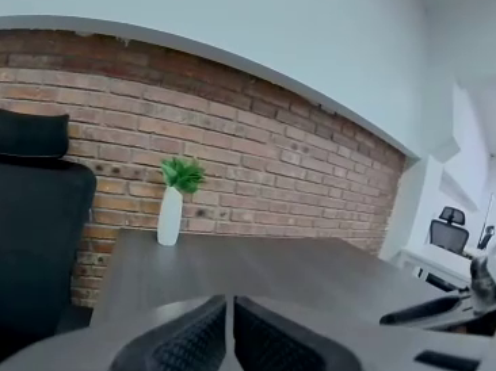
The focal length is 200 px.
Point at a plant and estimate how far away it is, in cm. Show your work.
Pixel: (183, 175)
Edge pixels: (164, 175), (203, 175)
Span in the image = 203 - 164 = 39 px
Physical span: about 12.3 cm
Depth = focal length * physical span / span in the image = 200 * 12.3 / 39 = 63.1 cm
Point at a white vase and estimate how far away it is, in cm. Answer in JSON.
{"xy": [171, 202], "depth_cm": 64.6}
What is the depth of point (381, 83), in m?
0.887
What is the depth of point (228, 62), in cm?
66.9
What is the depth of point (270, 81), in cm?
80.9
